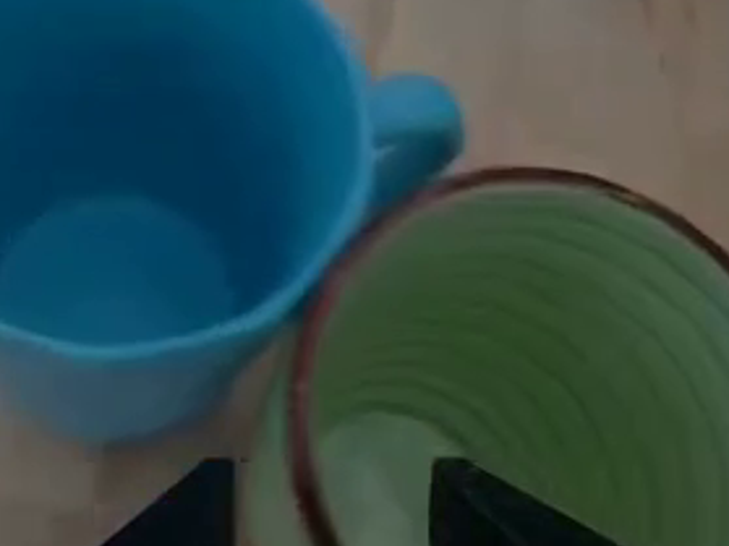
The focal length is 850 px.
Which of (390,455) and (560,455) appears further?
(390,455)

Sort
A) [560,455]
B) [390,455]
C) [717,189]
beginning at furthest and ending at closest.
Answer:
[717,189], [390,455], [560,455]

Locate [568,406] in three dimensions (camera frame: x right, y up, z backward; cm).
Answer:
(4.0, -2.7, -17.2)

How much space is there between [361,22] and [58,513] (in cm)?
18.2

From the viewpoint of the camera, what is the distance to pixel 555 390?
173 millimetres

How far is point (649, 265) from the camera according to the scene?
15.1 centimetres

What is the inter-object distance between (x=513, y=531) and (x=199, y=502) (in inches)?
1.25

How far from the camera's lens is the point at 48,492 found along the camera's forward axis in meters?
0.200

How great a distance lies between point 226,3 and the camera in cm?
16.5

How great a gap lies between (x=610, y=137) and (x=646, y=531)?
0.171 m

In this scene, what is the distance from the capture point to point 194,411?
19.9 centimetres

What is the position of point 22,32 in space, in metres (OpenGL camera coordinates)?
(-0.068, 0.048, -0.166)

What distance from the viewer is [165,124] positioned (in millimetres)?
199

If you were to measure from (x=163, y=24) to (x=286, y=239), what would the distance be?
5.0cm

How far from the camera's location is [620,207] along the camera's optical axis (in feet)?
0.487

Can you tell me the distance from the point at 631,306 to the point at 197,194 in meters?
0.113

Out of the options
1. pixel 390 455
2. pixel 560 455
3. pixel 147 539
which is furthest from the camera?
pixel 390 455

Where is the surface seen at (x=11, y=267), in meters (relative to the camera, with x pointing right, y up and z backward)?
(-0.094, 0.002, -0.217)

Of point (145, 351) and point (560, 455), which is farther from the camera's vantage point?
point (560, 455)

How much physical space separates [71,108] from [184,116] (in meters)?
0.026

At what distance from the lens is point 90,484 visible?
20.4 centimetres

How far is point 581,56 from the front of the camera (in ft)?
1.010

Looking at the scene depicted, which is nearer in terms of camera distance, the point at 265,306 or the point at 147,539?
the point at 147,539
